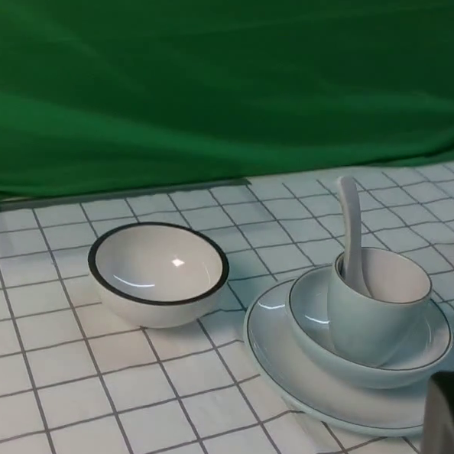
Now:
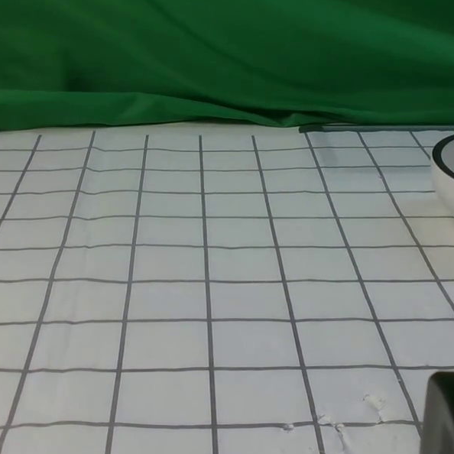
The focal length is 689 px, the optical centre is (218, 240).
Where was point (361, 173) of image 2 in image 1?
[35, 260]
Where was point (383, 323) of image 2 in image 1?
[53, 432]
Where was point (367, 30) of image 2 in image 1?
[29, 117]
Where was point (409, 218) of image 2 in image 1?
[78, 308]
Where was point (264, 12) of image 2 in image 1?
out of view
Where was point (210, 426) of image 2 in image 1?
out of view
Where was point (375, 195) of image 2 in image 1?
[49, 285]
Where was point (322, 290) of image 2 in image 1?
[0, 407]
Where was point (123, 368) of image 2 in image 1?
out of view
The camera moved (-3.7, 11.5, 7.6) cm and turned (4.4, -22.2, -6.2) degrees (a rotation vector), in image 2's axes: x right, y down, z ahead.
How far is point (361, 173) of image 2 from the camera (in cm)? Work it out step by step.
In image 1: (35, 260)
Lens distortion: small
Corrected for the turn = (35, 260) rotated by (-4.4, 22.2, 6.2) degrees = (302, 307)
Disparity in y = 307 − 173 = 134 px
Pixels from centre = 307 − 240 = 67 px
Depth = (focal length × move down − pixels from centre × move ahead) / disparity = (689 × 11.5 − 67 × 7.6) / 134 = (7923.5 − 509.2) / 134 = 7414.3 / 134 = 55.3 cm
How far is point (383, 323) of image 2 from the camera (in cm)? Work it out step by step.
In image 1: (53, 432)
Lens distortion: small
Corrected for the turn = (53, 432) rotated by (-4.4, 22.2, 6.2) degrees = (300, 481)
Disparity in y = 481 − 323 = 158 px
Pixels from centre = 481 − 240 = 241 px
Depth = (focal length × move down − pixels from centre × move ahead) / disparity = (689 × 11.5 − 241 × 7.6) / 158 = (7923.5 − 1831.6) / 158 = 6091.9 / 158 = 38.6 cm
